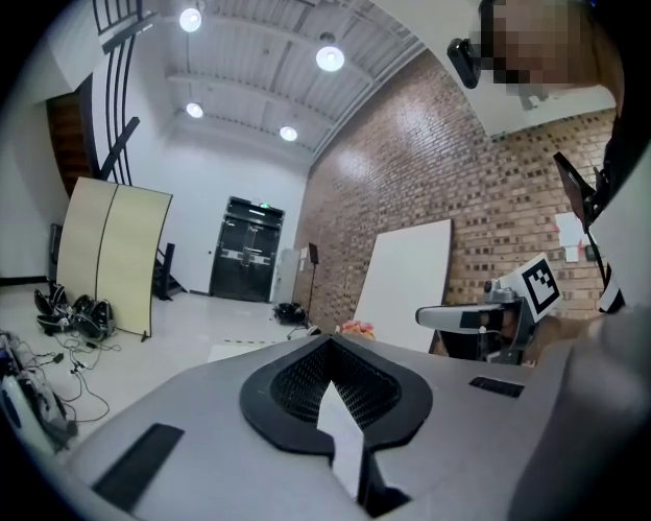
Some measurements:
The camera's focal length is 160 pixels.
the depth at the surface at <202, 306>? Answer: About 3.18 meters
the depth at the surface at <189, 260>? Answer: About 3.91 meters
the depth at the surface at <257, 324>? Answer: About 2.99 meters
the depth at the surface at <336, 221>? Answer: About 3.00 meters
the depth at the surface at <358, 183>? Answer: About 2.56 meters
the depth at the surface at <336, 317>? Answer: About 2.43 meters
